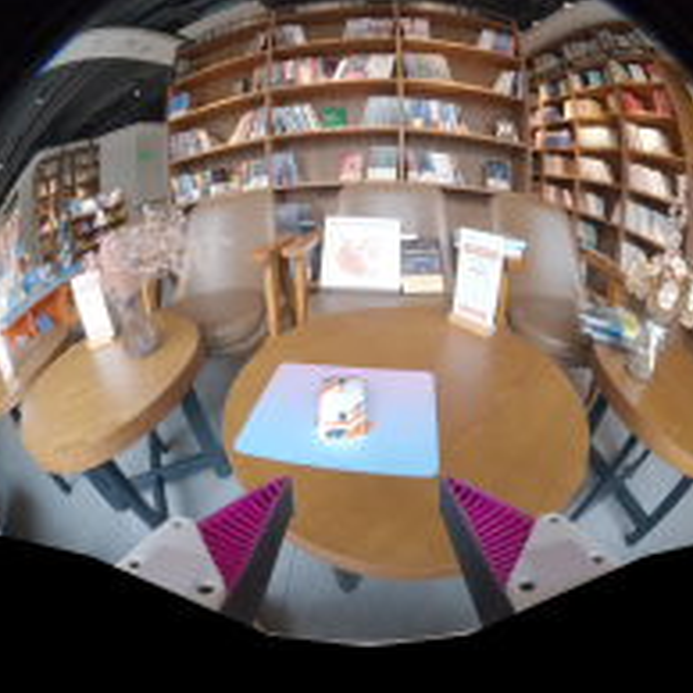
I'm trying to figure out how much farther back point (x=183, y=291) is than point (x=316, y=616). Any idea? Answer in a sentence.
=> The depth gap between point (x=316, y=616) and the farther point (x=183, y=291) is 0.709 m.
Does the camera see point (x=341, y=387) at a greater distance than point (x=444, y=258)? Yes or no?
=> No.
From where this photo was taken, how far away is point (x=469, y=355)? Tell me briefly.
=> The camera depth at point (x=469, y=355) is 0.554 m.
Which is nearest the camera out of point (x=191, y=269) and point (x=559, y=451)? Answer in a sentence.
=> Comparing point (x=191, y=269) with point (x=559, y=451), the nearer to the camera is point (x=559, y=451).
Estimate the distance that separates point (x=341, y=387) and point (x=183, y=291). Tell me briefly.
=> The straight-line distance between point (x=341, y=387) and point (x=183, y=291) is 1.128 m.
